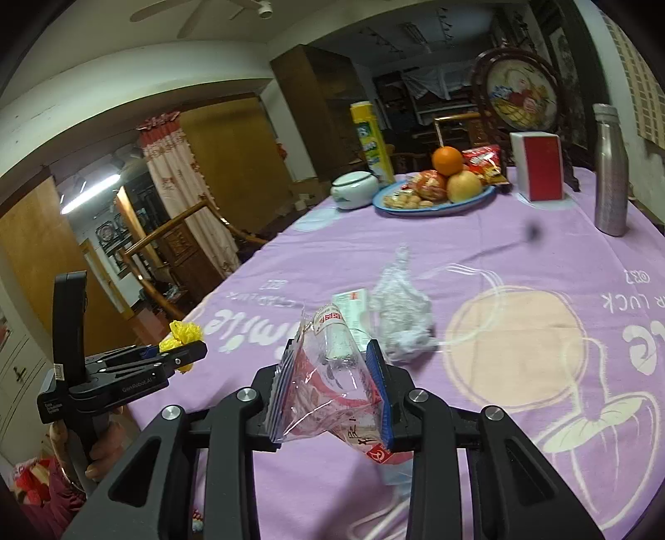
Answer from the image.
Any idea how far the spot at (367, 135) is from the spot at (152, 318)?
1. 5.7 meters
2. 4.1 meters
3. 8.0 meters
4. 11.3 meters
2

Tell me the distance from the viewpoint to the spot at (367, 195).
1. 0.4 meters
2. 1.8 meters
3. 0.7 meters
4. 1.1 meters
3

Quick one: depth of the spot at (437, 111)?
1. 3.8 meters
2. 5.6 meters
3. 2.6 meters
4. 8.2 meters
1

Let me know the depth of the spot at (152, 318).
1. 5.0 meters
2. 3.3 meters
2

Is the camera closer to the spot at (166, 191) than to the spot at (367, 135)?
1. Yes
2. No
2

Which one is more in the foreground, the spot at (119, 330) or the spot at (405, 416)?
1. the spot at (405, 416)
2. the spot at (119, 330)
1

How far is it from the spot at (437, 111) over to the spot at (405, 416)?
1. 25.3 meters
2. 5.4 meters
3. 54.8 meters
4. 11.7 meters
2

